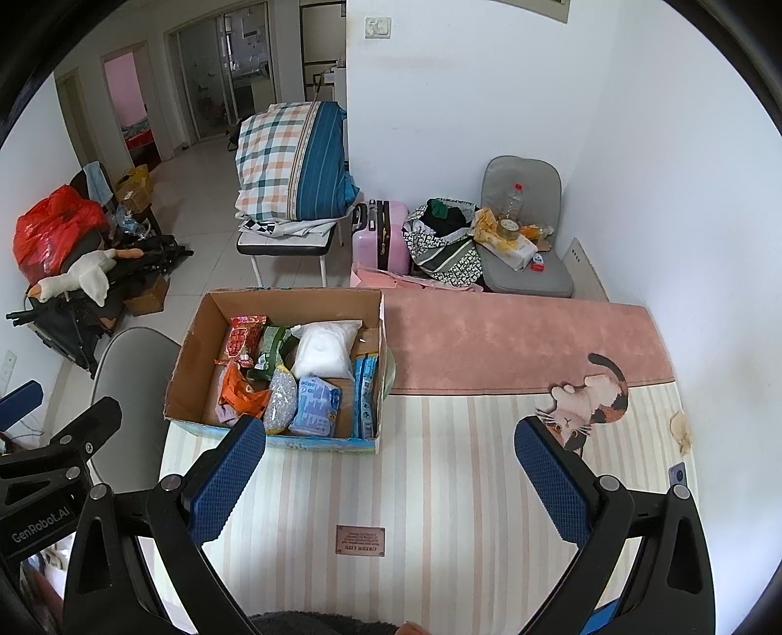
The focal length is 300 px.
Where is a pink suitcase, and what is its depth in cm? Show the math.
Position in the image: (379, 241)
Edge pixels: (352, 237), (403, 237)
Size in pixels = 403 - 352 = 51 px
Actual size ~ 19.7 cm
Depth = focal length * actual size / size in pixels = 300 * 19.7 / 51 = 115.9 cm
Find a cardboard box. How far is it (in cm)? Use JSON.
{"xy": [191, 395], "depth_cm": 43.7}
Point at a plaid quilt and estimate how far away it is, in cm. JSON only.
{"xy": [292, 153], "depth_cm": 103.9}
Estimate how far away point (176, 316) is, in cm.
148.3
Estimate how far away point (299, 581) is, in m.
0.329
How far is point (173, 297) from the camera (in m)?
1.565
